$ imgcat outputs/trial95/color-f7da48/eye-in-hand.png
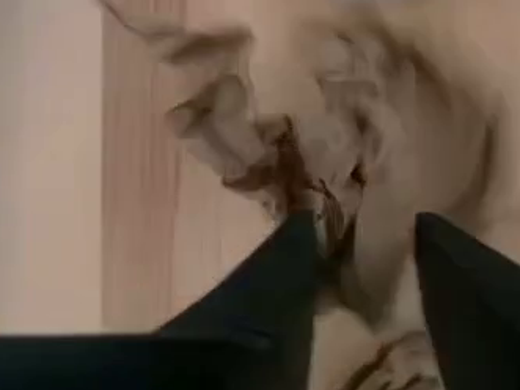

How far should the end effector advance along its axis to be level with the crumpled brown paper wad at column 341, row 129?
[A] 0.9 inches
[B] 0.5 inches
A
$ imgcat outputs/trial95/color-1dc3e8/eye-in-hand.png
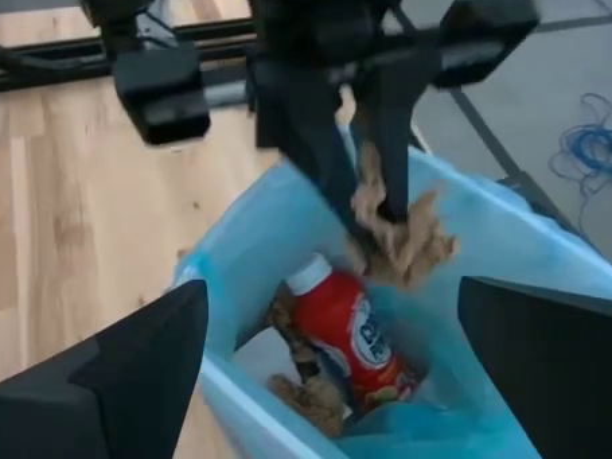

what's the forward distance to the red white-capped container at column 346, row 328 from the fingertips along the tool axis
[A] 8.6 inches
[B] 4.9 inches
A
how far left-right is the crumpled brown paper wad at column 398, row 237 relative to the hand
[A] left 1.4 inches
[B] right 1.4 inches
B
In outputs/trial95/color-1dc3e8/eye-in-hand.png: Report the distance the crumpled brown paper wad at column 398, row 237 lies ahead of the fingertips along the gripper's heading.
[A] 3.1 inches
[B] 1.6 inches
A
